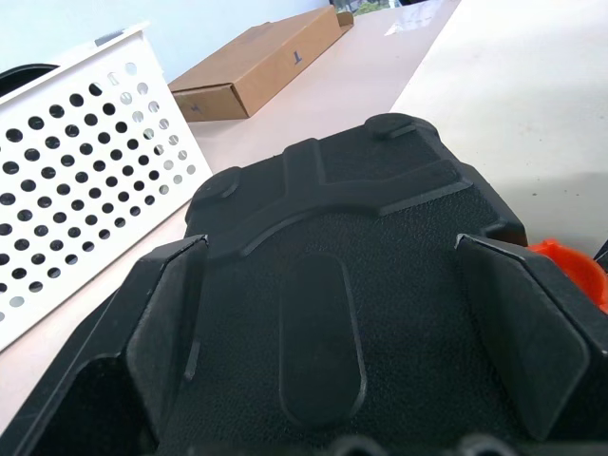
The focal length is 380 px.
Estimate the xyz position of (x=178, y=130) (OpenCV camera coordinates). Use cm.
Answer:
(-10.1, -7.7, 29.7)

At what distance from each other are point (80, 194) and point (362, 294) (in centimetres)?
23.7

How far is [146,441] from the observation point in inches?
2.62

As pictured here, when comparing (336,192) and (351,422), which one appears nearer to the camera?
(351,422)

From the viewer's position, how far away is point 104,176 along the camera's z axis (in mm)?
267

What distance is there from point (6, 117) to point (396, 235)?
0.799 feet

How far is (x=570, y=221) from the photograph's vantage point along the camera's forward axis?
0.167m

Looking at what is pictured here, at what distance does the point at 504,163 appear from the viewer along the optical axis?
211 millimetres

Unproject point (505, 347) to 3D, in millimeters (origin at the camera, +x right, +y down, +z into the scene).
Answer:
(41, 25, 77)

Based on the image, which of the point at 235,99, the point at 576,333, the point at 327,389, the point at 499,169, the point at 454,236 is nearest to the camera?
the point at 576,333

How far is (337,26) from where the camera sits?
0.534 meters

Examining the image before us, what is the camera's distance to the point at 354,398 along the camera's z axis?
3.22 inches

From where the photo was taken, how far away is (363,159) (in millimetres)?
162

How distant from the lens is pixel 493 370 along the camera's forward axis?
79 mm

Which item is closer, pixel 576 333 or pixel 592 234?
pixel 576 333

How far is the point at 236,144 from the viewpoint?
14.76 inches

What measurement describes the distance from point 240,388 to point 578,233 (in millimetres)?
154

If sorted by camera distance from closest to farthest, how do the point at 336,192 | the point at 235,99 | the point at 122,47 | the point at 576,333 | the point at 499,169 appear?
the point at 576,333, the point at 336,192, the point at 499,169, the point at 122,47, the point at 235,99

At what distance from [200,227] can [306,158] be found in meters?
0.058

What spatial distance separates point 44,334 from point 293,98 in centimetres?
31.6

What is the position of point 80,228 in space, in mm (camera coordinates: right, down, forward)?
(-160, 0, 263)

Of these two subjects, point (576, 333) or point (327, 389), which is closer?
point (576, 333)

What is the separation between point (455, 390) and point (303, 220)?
78 millimetres
